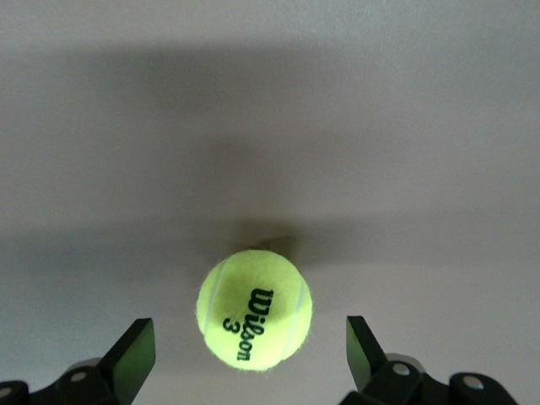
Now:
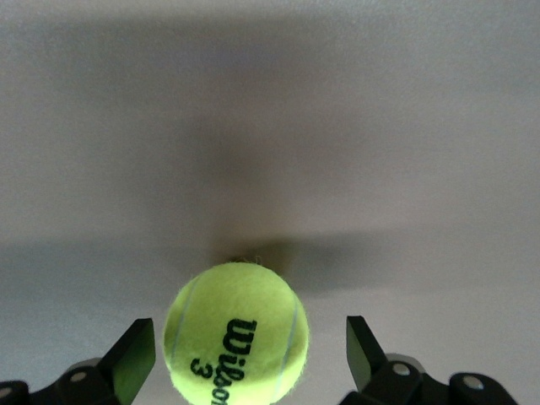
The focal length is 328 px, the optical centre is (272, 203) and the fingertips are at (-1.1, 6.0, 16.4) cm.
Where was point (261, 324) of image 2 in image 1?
[277, 293]
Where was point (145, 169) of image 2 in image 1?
[175, 171]
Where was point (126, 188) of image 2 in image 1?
[159, 186]
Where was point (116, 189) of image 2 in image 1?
[151, 187]
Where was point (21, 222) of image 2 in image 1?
[69, 214]
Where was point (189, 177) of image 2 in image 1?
[212, 177]
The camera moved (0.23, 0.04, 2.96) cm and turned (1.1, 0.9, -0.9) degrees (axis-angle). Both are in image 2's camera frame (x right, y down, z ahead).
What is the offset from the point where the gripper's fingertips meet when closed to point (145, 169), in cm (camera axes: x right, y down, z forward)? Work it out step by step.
Same point in image 1: (175, 171)
Lens distortion: small
Without the rotation = (175, 171) rotated by (-1.1, -0.9, 0.9) degrees = (170, 176)
Parallax in x = 170 − 145 = 25 px
Pixels from centre = 170 − 272 = -102 px
Depth = (focal length × move right − pixels from centre × move ahead) / parallax = (328 × 0.23 − (-102) × 2.96) / 25 = (75.44 − (-301.92)) / 25 = 377.36 / 25 = 15.1 cm
Right of the camera = (x − centre x) × depth / focal length = (145 − 272) × 15.1 / 328 = -5.8 cm
Down from the camera = (y − centre y) × depth / focal length = (169 − 203) × 15.1 / 328 = -1.6 cm
Offset = (right, down, depth) − fingertips = (-5.8, -1.6, 15.1) − (-1.1, 6.0, 16.4) = (-4.7, -7.6, -1.3) cm
Between the fingers? no
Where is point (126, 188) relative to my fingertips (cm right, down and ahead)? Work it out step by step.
Same point in image 1: (159, 186)
Lens distortion: small
Without the rotation = (159, 186) rotated by (-1.1, -0.9, 0.9) degrees = (154, 190)
Parallax in x = 154 − 126 = 28 px
Pixels from centre = 154 − 272 = -118 px
Depth = (focal length × move right − pixels from centre × move ahead) / parallax = (328 × 0.23 − (-118) × 2.96) / 28 = (75.44 − (-349.28)) / 28 = 424.72 / 28 = 15.2 cm
Right of the camera = (x − centre x) × depth / focal length = (126 − 272) × 15.2 / 328 = -6.8 cm
Down from the camera = (y − centre y) × depth / focal length = (188 − 203) × 15.2 / 328 = -0.7 cm
Offset = (right, down, depth) − fingertips = (-6.8, -0.7, 15.2) − (-1.1, 6.0, 16.4) = (-5.7, -6.7, -1.2) cm
Between the fingers? no
